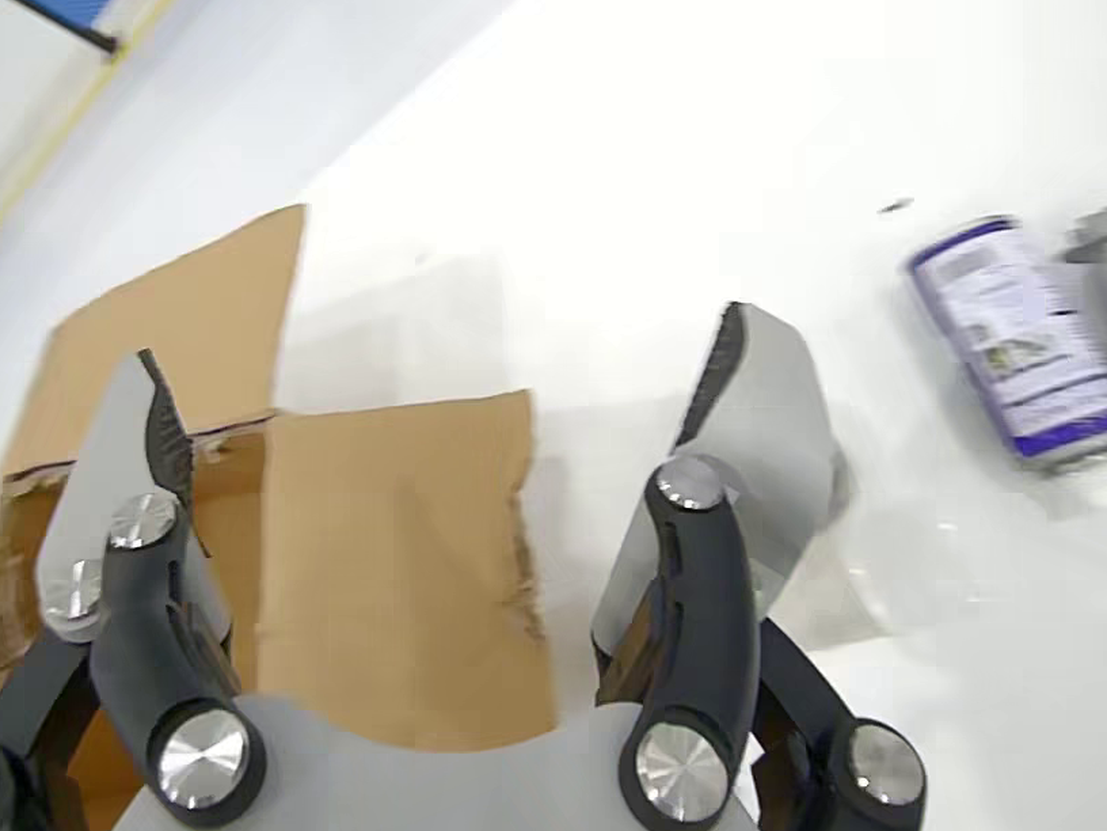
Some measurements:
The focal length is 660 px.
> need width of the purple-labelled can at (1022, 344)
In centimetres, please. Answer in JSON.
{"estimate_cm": 4.7}
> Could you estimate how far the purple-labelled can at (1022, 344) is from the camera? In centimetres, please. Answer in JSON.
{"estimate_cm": 22.8}
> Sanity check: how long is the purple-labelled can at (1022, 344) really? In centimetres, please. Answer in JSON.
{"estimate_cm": 9.5}
